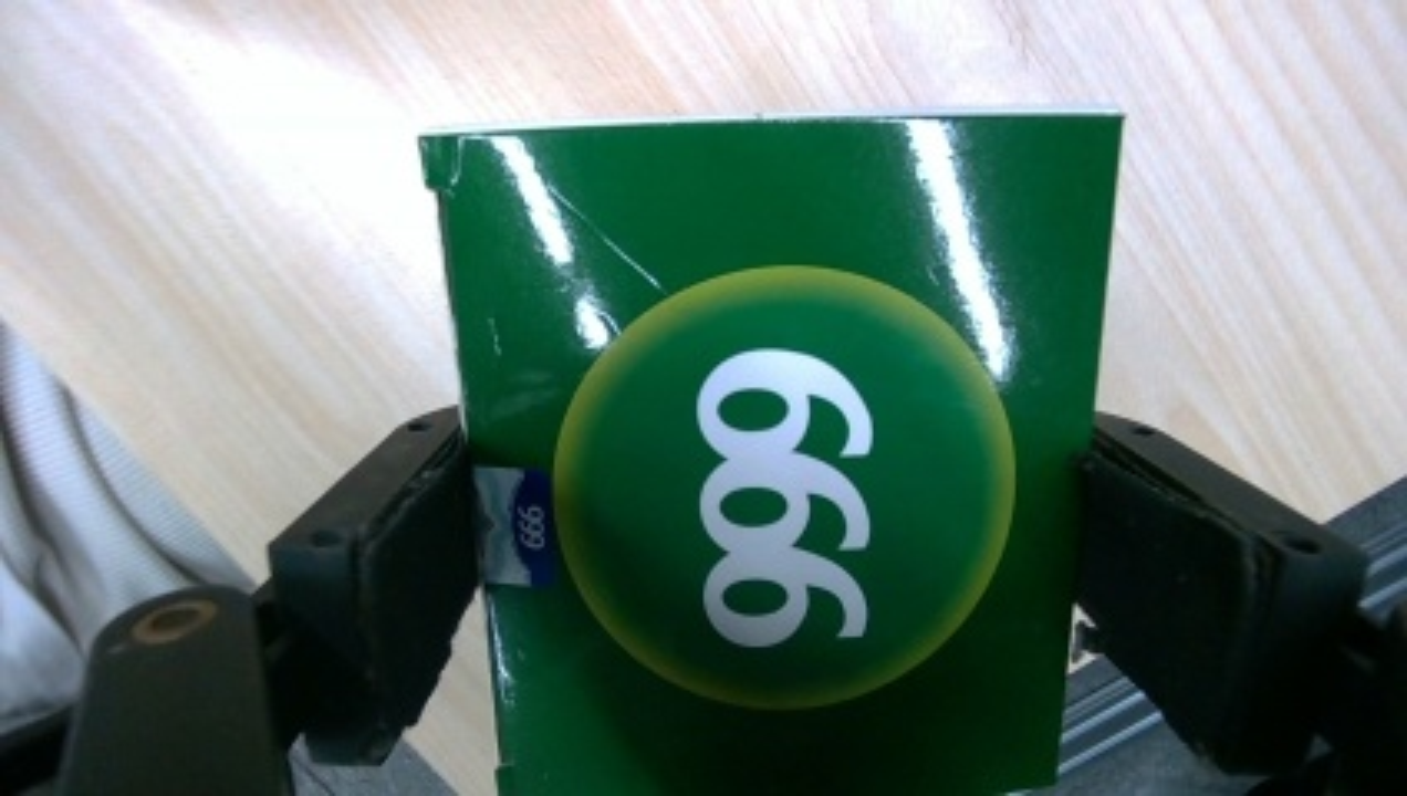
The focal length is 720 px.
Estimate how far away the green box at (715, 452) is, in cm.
8.6
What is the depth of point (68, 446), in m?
0.27
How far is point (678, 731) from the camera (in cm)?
9.4
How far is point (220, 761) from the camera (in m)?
0.05
